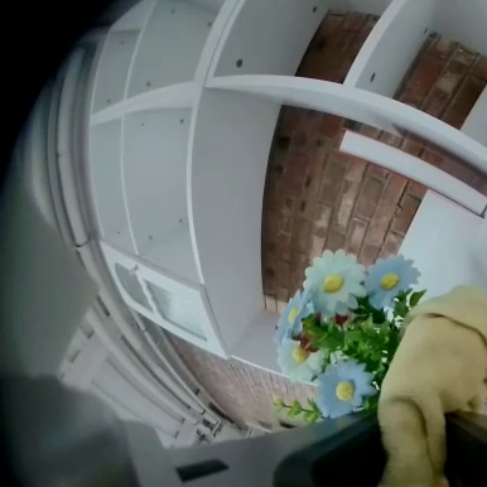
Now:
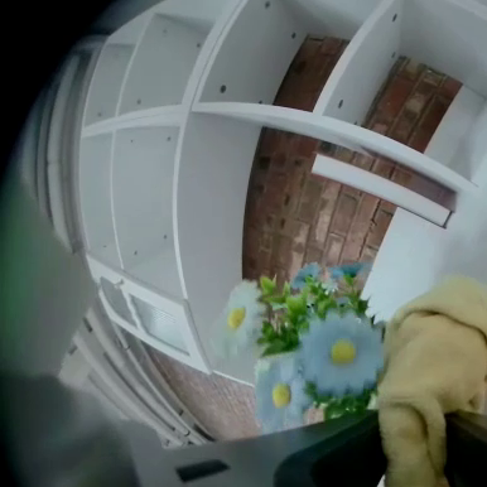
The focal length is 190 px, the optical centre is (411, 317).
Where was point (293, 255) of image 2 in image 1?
[314, 239]
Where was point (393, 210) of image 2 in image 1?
[421, 194]
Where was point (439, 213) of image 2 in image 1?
[477, 201]
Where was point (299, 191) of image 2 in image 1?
[321, 172]
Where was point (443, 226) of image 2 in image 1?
[481, 215]
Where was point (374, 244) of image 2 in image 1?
[399, 230]
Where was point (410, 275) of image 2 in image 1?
[440, 266]
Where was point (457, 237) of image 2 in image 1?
out of view
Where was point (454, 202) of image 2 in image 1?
out of view
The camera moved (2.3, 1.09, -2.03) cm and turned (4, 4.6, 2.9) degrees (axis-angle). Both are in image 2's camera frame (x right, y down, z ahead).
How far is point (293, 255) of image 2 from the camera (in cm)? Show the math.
Same point in image 1: (314, 239)
Lens distortion: too large to triangulate
Depth by eye ≈ 57.8 cm
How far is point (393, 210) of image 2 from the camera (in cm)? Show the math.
Same point in image 1: (421, 194)
Lens distortion: too large to triangulate
Depth by eye ≈ 52.7 cm
